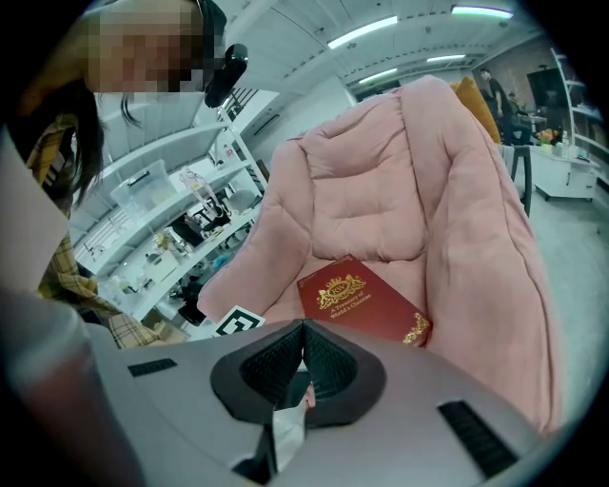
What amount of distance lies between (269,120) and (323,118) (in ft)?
5.584

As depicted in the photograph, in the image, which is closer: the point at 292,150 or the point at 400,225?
the point at 400,225

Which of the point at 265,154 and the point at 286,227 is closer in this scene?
the point at 286,227

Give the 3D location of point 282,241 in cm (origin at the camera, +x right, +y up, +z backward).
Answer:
(-7.2, 2.0, -44.9)

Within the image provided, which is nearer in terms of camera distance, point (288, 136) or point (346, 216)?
point (346, 216)

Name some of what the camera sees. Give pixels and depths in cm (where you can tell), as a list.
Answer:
- white ceiling [284, 29]
- large pink quilted fabric armchair [381, 189]: 36.5 cm

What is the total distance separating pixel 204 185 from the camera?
0.864 metres

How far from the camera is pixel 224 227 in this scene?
1074mm

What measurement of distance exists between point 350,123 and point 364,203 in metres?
0.255

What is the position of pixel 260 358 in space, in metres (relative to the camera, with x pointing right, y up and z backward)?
(-0.023, -0.058, -0.063)

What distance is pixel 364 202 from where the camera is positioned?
40.8cm

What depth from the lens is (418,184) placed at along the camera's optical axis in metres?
0.283

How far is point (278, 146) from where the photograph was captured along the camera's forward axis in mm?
542

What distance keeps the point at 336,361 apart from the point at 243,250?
40.0cm

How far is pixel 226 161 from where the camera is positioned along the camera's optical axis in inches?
44.91

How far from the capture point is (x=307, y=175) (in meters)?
0.509

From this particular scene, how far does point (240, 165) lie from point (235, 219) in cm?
47.0

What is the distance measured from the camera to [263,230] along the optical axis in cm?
44.8
